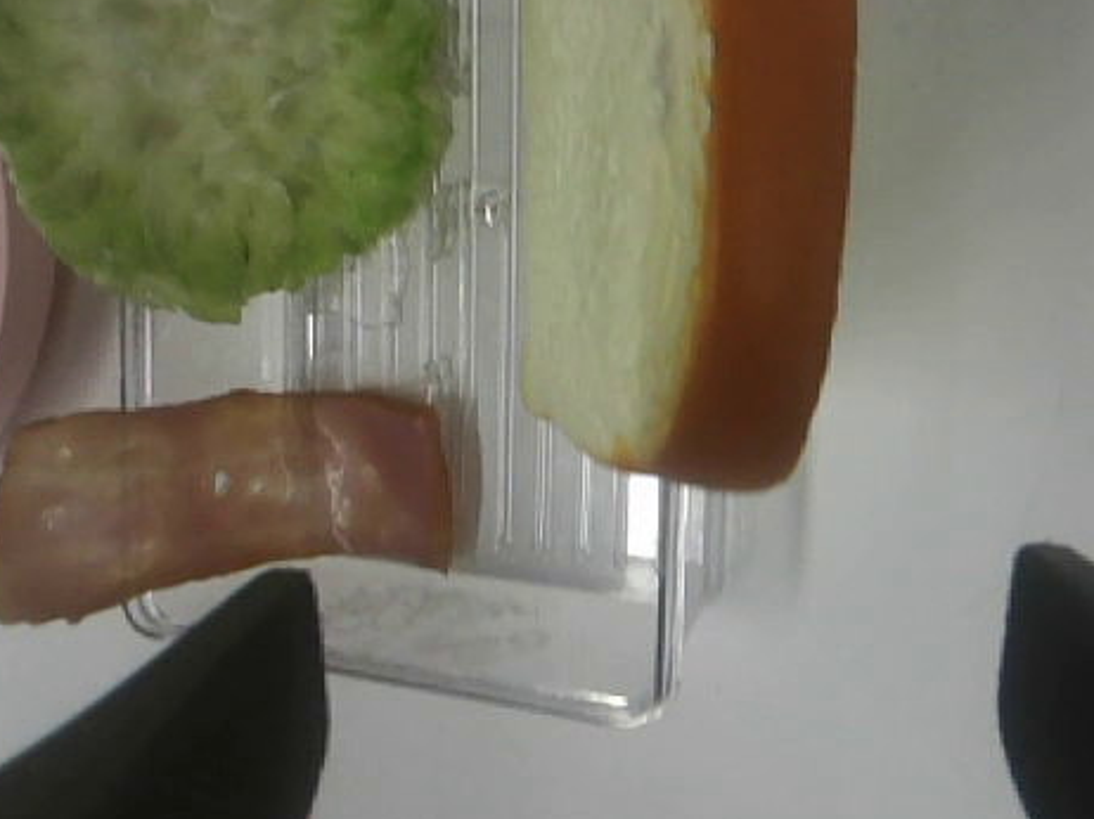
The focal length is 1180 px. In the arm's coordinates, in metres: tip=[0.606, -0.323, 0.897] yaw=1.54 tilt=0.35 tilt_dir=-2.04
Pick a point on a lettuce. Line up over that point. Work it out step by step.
Lettuce: at (207, 76)
Spot straight below the gripper: (752, 477)
Error right in the image ≈ -0.145 m
Error up in the image ≈ 0.054 m
Image right, in the arm's axes = (cos(yaw), sin(yaw)) = (cos(1.54), sin(1.54)) = (0.031, 1.000)
Image up, in the arm's axes = (-sin(yaw), cos(yaw)) = (-1.000, 0.031)
Move = error right · image right + error up · image up = -0.145 · (0.031, 1.000) + 0.054 · (-1.000, 0.031) = (-0.058, -0.143) m
New position = tip + move = (0.606, -0.323) + (-0.058, -0.143) = (0.548, -0.466) m
Length of the move = √((-0.058)² + (-0.143)²) = 0.154 m
Lined up already (within 0.02 m)? 0.154 ≥ 0.02, so no
